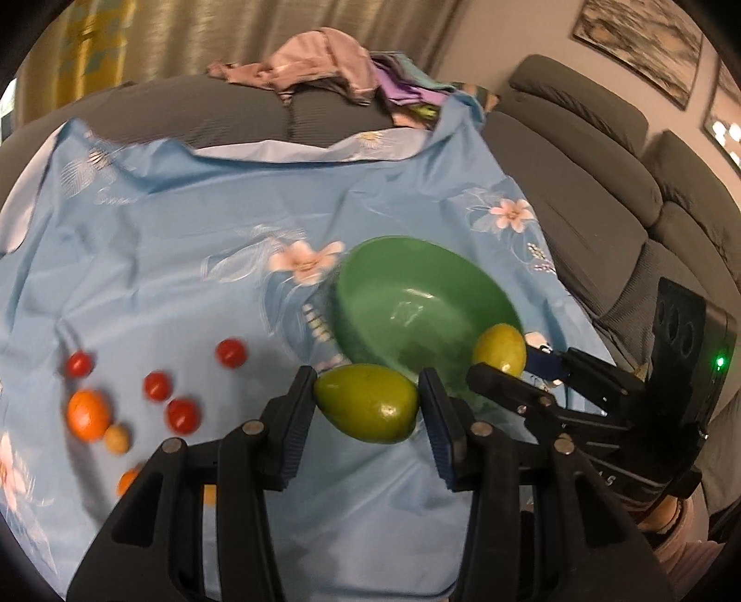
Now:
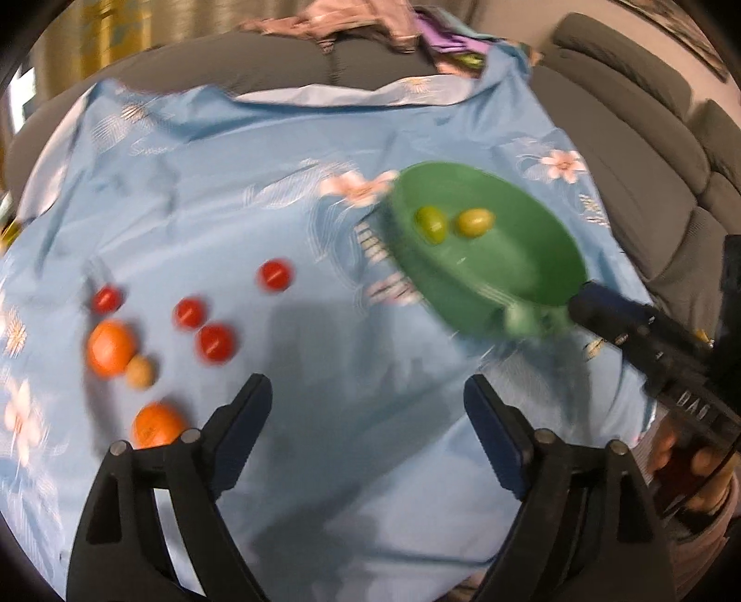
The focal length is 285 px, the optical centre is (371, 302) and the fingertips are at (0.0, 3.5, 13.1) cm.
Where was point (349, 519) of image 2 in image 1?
[312, 559]
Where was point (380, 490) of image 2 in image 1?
[337, 536]
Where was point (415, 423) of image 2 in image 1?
[361, 484]
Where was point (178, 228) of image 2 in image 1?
[140, 297]
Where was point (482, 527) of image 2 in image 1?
[430, 564]
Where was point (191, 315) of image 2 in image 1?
[159, 389]
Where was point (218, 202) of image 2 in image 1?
[178, 273]
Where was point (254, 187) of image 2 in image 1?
[211, 259]
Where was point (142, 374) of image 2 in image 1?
[119, 441]
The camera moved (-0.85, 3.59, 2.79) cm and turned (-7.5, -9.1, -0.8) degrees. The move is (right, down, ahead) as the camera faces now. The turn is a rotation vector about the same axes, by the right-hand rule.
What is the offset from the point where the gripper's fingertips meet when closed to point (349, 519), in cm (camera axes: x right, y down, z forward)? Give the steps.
Same point in image 1: (312, 559)
Lens distortion: too large to triangulate
Depth ≈ 13.8 cm
Right of the camera ≈ -1.4 cm
Down from the camera ≈ 13.5 cm
From the fingertips = (right, down, depth) - fingertips = (-1.4, 13.5, 13.8) - (0.0, 3.5, 13.1) = (-1.4, 10.0, 0.7) cm
Between the fingers? no
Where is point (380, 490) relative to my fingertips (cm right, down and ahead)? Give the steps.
Same point in image 1: (337, 536)
Lens distortion: too large to triangulate
Depth ≈ 15.3 cm
Right of the camera ≈ 0.6 cm
Down from the camera ≈ 12.0 cm
From the fingertips = (right, down, depth) - fingertips = (0.6, 12.0, 15.3) - (0.0, 3.5, 13.1) = (0.6, 8.5, 2.2) cm
Between the fingers? no
